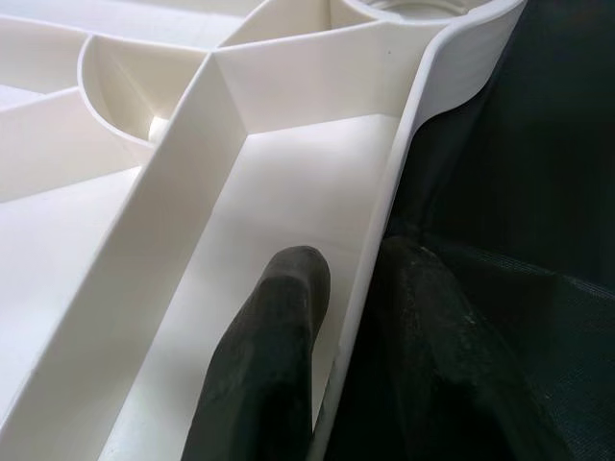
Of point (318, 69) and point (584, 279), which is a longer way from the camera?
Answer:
point (318, 69)
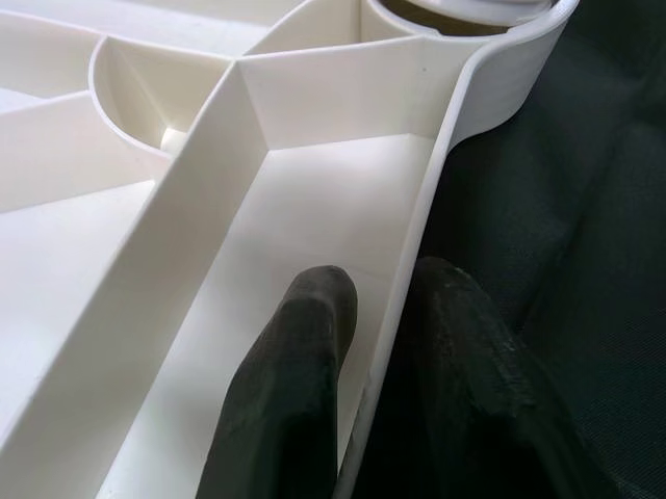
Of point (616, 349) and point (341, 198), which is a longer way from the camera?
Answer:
point (341, 198)
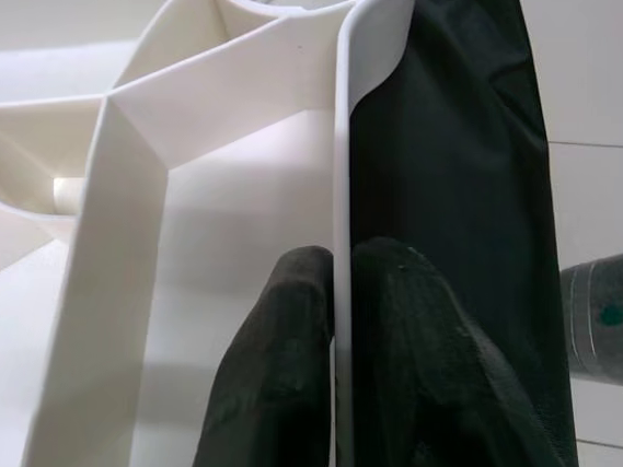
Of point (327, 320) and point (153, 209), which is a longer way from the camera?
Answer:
point (153, 209)
